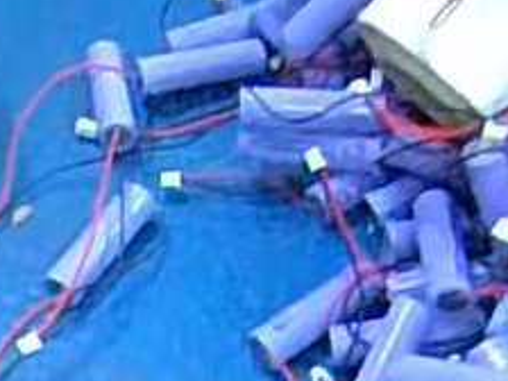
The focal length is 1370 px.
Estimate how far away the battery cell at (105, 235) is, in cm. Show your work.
Opposite edges: (148, 189), (61, 288)
Real span ~ 4.5 cm
Apparent span = sqrt((148 - 61)**2 + (288 - 189)**2) = 132 px
Distance from the camera = focal length * real span / apparent span = 1370 * 4.5 / 132 = 46.7 cm
